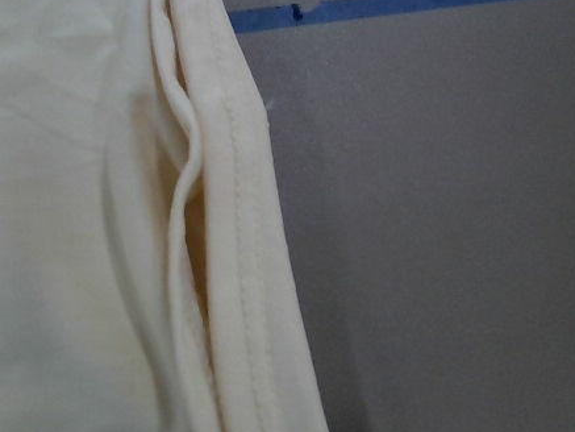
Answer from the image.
The camera depth at point <246, 431> is 16.2 centimetres.
From the viewpoint of this photo, point <449, 61> is 23.5 centimetres away.
Point <338, 324> has a depth from the camera of 19.6 centimetres.
Point <280, 5> sits 23.3 centimetres from the camera.
The distance from the camera to point <453, 140> is 22.4 centimetres.
The estimated distance from point <338, 324> to point <449, 61> is 11.1 centimetres.
The Euclidean distance from point <246, 431> to point <111, 91> measures 11.4 centimetres.
The distance between the camera and point <111, 91> comes out to 19.8 centimetres.
